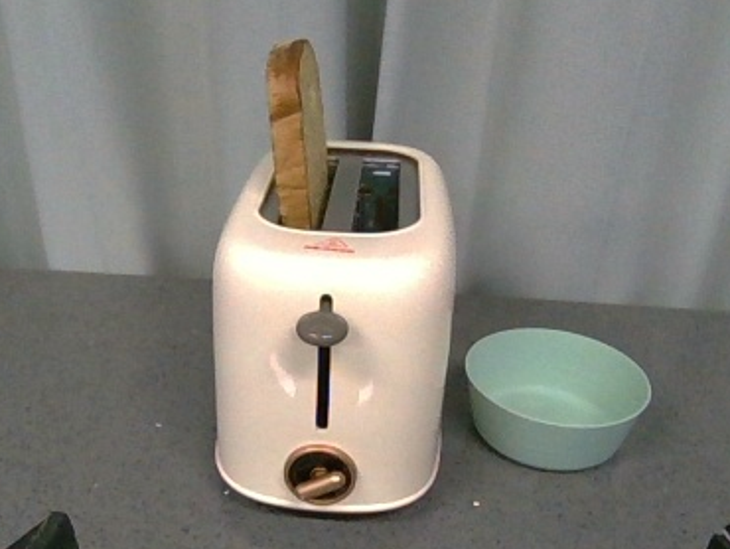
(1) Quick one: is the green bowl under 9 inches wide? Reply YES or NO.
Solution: YES
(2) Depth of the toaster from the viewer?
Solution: 15.0 inches
